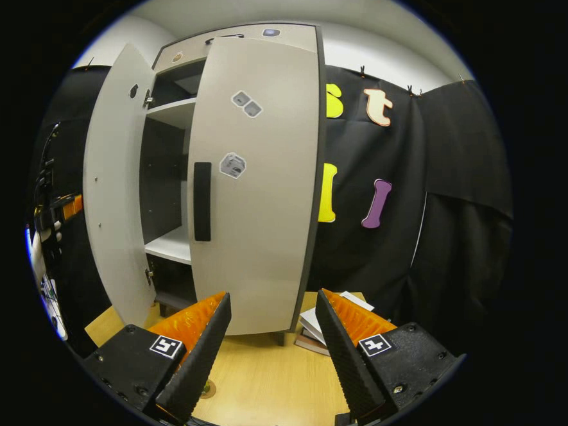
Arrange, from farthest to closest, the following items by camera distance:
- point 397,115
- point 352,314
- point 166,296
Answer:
point 397,115
point 166,296
point 352,314

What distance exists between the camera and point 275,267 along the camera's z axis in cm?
40.9

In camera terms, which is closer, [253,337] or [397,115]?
[253,337]

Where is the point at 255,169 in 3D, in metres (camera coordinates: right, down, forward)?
(-0.052, -0.094, 0.359)

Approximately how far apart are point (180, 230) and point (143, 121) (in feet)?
1.58

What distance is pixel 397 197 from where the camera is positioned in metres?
0.93

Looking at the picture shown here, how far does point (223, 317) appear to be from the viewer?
0.11 m

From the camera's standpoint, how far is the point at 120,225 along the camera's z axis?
36.4 centimetres

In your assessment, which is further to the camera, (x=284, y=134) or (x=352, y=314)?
(x=284, y=134)

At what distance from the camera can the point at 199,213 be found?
32.9 centimetres

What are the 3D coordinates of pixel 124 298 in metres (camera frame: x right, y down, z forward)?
(-0.440, 0.261, 0.338)

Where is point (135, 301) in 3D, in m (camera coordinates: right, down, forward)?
(-0.437, 0.288, 0.381)

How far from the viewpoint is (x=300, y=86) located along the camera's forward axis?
0.33 metres

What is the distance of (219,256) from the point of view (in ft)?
1.23

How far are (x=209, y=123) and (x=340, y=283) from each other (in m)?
1.09

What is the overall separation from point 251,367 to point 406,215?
1092 millimetres

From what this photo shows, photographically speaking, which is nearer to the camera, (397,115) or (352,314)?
(352,314)

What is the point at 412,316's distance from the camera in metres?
0.78

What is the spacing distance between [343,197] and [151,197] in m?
0.83

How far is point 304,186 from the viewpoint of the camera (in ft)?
1.27

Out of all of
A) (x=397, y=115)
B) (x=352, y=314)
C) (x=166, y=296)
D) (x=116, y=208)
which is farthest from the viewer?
(x=397, y=115)

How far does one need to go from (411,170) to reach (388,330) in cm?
111.2

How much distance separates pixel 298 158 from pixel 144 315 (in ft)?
2.23
